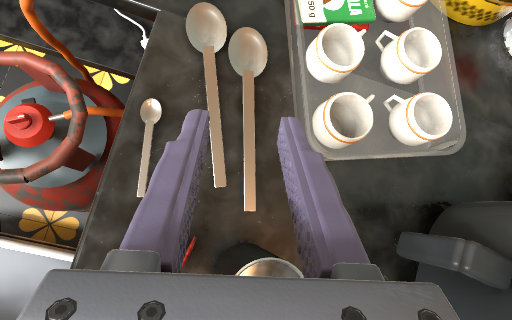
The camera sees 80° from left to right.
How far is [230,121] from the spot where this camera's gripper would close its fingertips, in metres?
0.254

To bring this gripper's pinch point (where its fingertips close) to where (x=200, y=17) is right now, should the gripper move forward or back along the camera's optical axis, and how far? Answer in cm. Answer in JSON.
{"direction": "forward", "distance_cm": 25.9}

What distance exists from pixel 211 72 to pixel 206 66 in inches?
0.41

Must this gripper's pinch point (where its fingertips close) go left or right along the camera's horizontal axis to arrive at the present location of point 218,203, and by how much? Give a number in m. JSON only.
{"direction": "left", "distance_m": 0.042}

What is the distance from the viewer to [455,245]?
1.003ft

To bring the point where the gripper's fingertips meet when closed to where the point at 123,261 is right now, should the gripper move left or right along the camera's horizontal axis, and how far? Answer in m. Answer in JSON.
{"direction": "left", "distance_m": 0.024}

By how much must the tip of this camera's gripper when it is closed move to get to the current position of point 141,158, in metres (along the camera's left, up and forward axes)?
(0.137, -0.016, 0.216)

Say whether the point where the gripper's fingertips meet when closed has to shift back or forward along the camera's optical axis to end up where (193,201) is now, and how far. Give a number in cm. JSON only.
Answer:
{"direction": "back", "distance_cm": 5.5}

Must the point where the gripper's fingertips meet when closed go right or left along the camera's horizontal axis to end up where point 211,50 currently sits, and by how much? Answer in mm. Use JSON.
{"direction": "left", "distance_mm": 55}

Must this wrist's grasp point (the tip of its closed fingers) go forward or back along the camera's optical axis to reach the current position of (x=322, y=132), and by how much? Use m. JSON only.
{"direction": "forward", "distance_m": 0.224}

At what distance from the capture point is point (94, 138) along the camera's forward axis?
24.37 inches

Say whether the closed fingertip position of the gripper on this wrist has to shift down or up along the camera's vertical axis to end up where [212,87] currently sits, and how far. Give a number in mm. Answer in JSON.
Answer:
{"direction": "up", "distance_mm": 80}

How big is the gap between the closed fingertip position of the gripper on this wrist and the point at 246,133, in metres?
0.247

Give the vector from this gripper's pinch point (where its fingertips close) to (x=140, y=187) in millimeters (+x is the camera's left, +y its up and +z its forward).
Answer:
(137, -52, 211)

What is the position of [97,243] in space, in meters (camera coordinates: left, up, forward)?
(0.188, -0.099, 0.363)

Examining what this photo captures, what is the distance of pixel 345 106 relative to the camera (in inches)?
16.75

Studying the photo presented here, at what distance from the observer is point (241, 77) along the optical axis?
42.9cm

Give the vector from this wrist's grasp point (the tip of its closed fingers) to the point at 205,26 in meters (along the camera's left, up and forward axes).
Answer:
(0.064, 0.169, 0.261)

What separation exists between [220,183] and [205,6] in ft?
0.811
